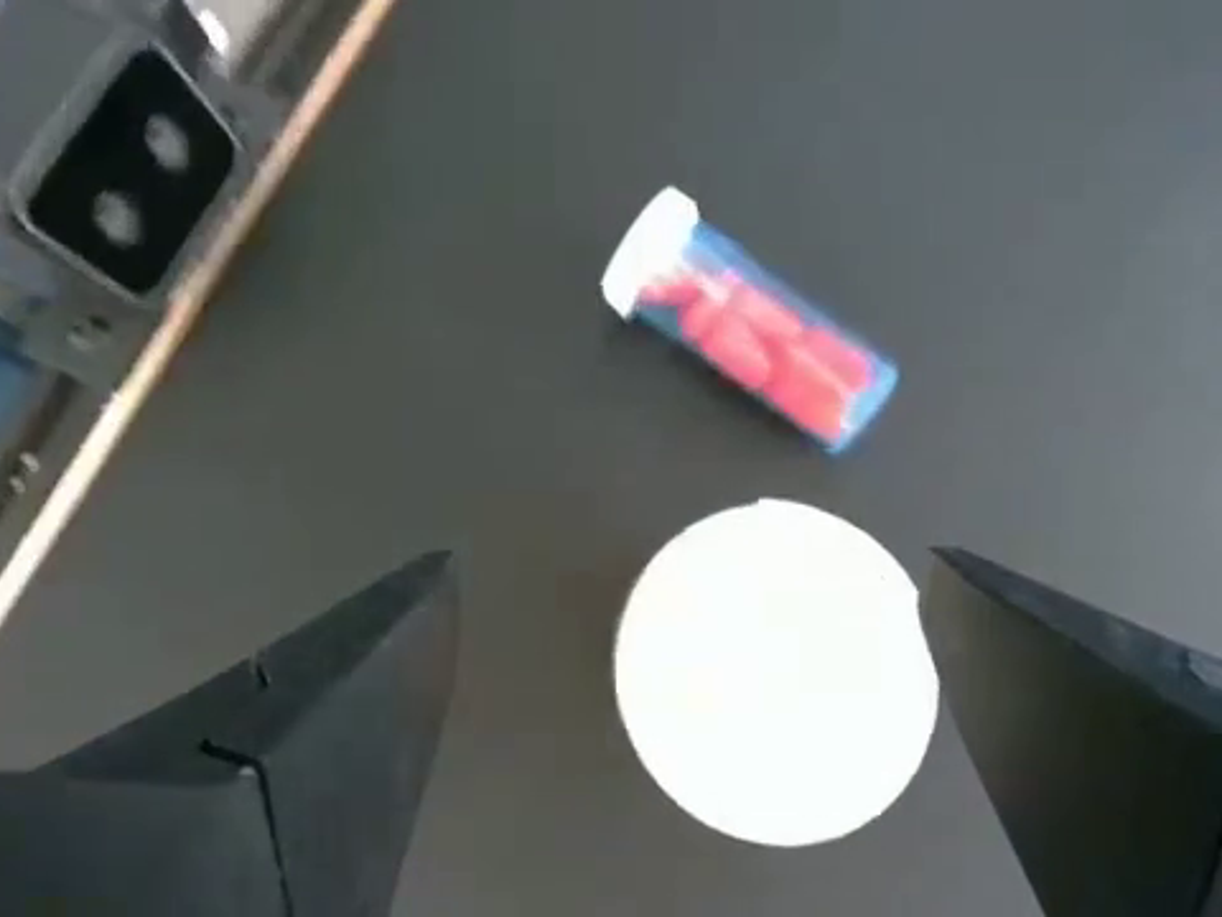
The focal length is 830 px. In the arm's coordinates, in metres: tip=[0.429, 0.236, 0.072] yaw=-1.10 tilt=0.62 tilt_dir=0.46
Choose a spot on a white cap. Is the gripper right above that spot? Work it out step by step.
White cap: pixel (650, 250)
Where the gripper would land: (708, 595)
Gap right in the image ≈ -0.007 m
Gap up in the image ≈ 0.077 m
Image right, in the arm's axes = (cos(yaw), sin(yaw)) = (cos(-1.10), sin(-1.10)) = (0.454, -0.891)
Image up, in the arm's axes = (-sin(yaw), cos(yaw)) = (0.891, 0.454)
Move = gap right × image right + gap up × image up = -0.007 × (0.454, -0.891) + 0.077 × (0.891, 0.454) = (0.065, 0.041) m
Target = tip + move = (0.429, 0.236) + (0.065, 0.041) = (0.494, 0.277) m
Distance to move = √(0.065² + 0.041²) = 0.077 m
Lined up (within 0.02 m)? 0.077 ≥ 0.02, so no
